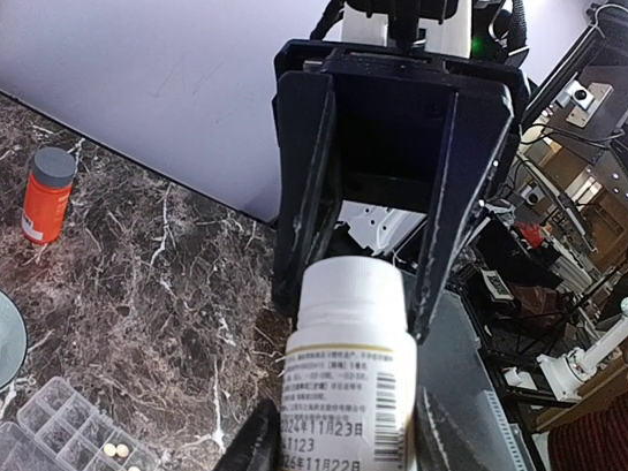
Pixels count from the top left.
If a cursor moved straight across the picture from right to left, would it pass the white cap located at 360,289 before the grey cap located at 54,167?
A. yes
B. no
A. yes
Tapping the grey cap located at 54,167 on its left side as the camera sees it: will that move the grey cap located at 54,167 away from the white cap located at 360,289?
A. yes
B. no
B. no
